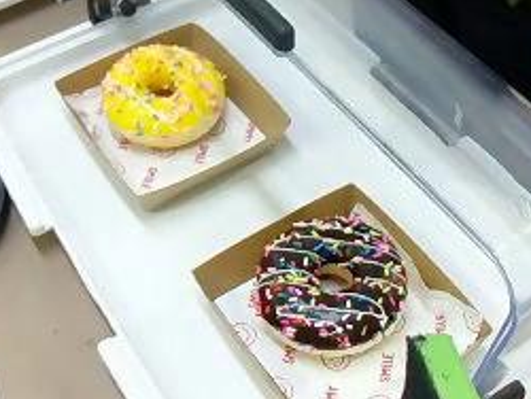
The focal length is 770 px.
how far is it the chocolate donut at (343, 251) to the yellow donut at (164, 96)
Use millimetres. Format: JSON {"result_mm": 193}
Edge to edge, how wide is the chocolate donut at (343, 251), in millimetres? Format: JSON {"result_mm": 96}
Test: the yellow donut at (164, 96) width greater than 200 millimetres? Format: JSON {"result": false}
